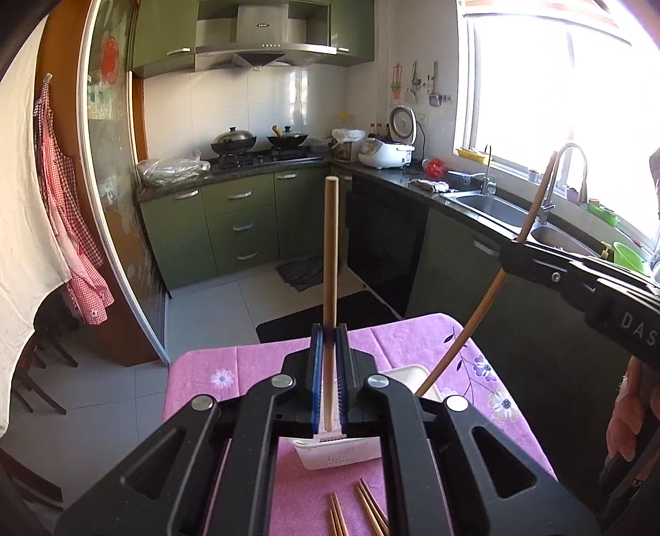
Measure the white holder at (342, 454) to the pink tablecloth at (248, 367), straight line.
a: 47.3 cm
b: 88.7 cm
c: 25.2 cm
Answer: c
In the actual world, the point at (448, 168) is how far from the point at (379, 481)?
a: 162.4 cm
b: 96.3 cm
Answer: a
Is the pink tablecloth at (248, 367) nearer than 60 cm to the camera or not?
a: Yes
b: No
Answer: a
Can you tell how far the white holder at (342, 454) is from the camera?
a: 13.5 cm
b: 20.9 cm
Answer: b
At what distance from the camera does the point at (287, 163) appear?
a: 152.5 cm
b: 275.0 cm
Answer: a
